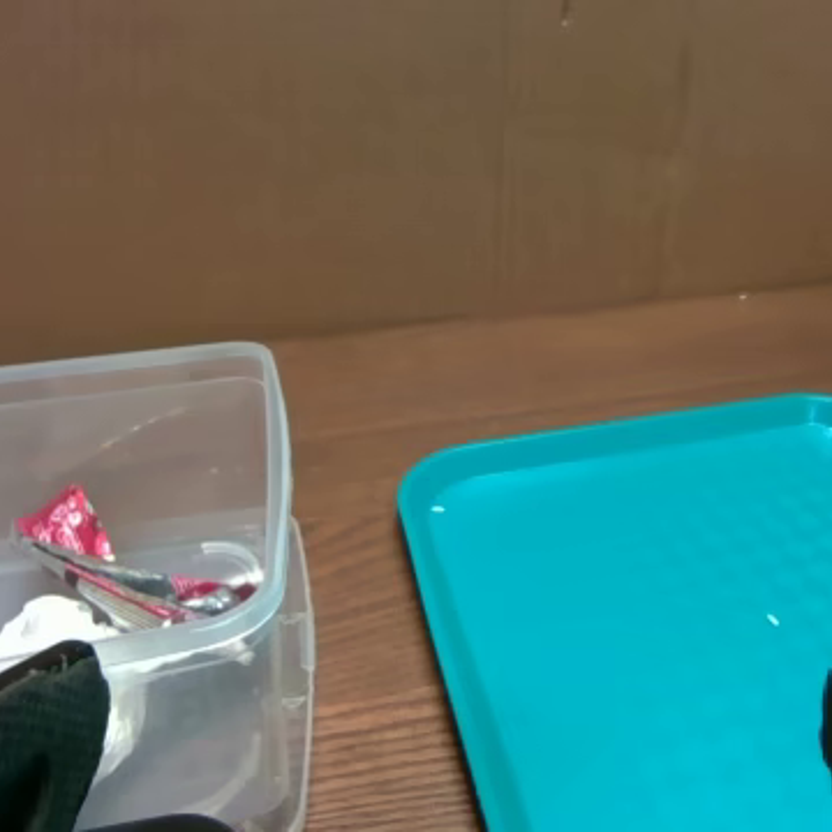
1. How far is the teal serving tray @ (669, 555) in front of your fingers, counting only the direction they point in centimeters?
22.9 centimeters
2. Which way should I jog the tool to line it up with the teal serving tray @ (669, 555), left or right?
Right
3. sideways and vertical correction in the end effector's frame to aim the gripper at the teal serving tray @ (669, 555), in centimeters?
Right by 9.8 centimeters, then down by 14.9 centimeters
